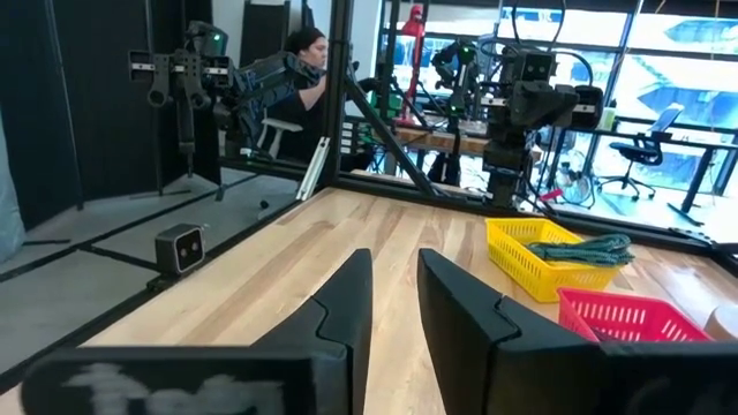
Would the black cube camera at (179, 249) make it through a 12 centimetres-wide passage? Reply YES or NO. YES
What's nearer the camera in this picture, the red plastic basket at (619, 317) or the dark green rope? red plastic basket
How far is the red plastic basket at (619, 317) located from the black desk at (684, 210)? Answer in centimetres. 452.1
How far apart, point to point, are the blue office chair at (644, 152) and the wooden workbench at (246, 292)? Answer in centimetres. 490.1
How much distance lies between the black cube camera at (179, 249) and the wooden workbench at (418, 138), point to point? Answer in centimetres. 151.0
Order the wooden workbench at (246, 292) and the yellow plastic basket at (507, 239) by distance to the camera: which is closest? wooden workbench
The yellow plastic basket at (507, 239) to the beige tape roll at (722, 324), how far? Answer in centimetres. 22.9
